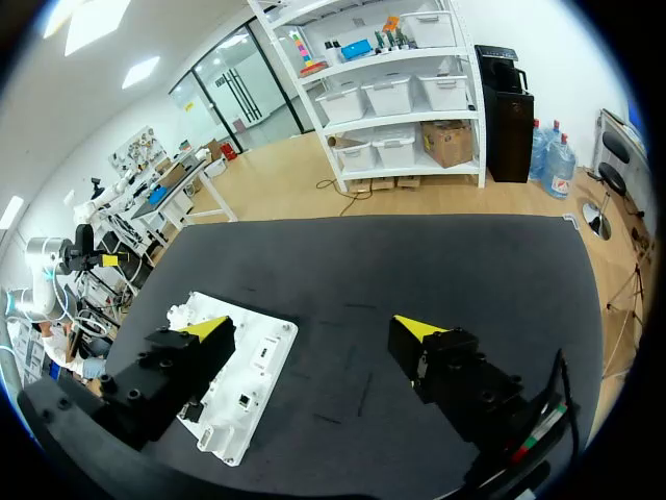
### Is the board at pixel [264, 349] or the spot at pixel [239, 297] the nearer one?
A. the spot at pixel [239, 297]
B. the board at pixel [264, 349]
B. the board at pixel [264, 349]

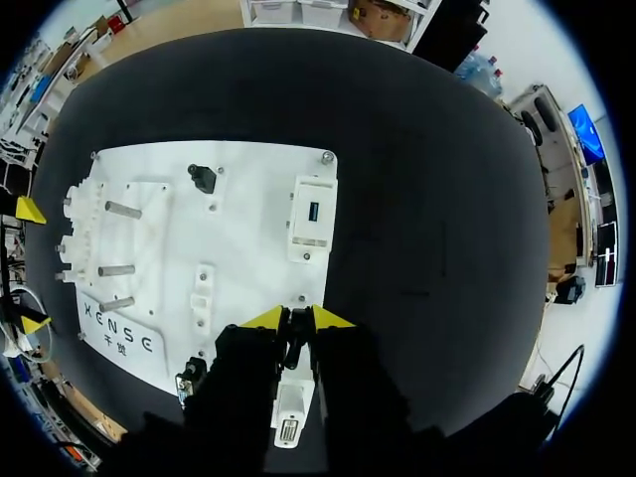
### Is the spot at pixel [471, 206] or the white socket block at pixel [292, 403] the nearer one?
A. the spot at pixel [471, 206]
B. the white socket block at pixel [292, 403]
B. the white socket block at pixel [292, 403]

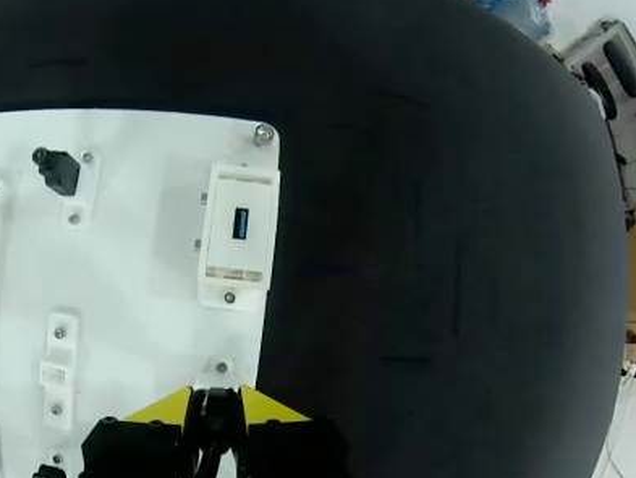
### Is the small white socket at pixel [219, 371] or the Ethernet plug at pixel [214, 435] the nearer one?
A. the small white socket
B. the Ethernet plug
B. the Ethernet plug

